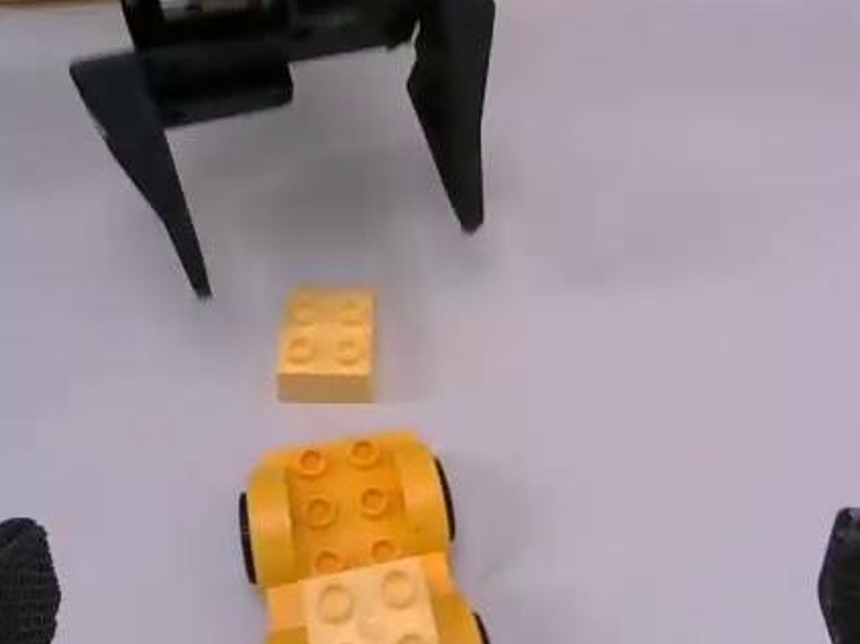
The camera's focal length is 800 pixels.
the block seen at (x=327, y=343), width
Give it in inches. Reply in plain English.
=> To grasp the block seen at (x=327, y=343), the gripper must open about 1.3 in.
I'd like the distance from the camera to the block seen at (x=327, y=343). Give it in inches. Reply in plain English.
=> The scene depth at the block seen at (x=327, y=343) is 10.9 in.
